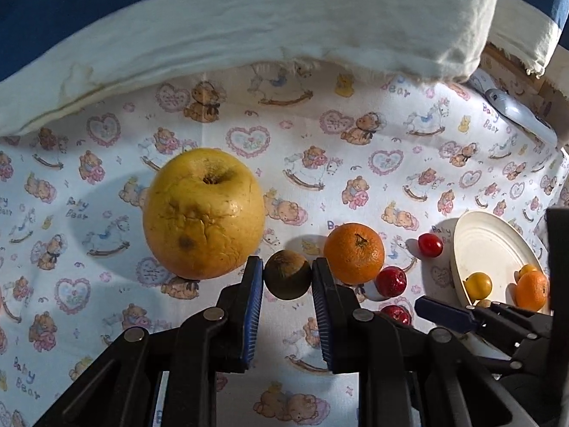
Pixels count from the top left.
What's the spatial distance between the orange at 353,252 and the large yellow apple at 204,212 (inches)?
Around 4.3in, point to point.
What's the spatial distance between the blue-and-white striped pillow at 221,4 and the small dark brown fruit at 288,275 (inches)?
Around 4.9in, point to point.
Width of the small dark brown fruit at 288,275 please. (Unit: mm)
My estimate is 24mm.
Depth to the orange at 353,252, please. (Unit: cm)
Somewhere near 18.7cm.
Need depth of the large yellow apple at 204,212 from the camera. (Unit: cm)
Estimated at 14.3cm.
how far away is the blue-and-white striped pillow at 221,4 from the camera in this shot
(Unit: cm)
I'd estimate 9.1cm.
